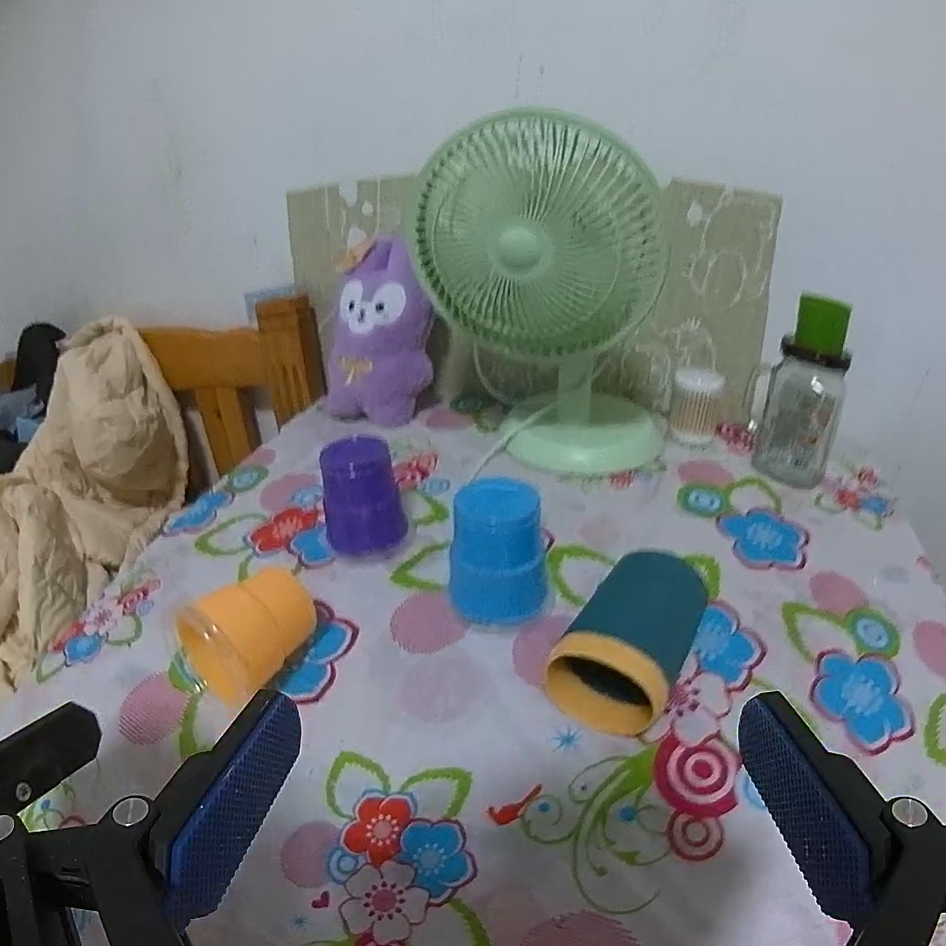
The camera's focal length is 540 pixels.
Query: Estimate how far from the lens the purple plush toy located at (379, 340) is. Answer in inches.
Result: Roughly 21.6 inches.
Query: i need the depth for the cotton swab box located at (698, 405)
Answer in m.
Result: 0.532 meters or so.
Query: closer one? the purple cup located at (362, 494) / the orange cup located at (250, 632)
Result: That would be the orange cup.
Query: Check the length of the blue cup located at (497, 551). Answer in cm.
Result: Roughly 9.4 centimeters at its longest.
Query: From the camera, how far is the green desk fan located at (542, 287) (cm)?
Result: The camera is 37.5 centimeters from the green desk fan located at (542, 287).
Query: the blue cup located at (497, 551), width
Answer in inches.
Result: 2.3 inches or so.
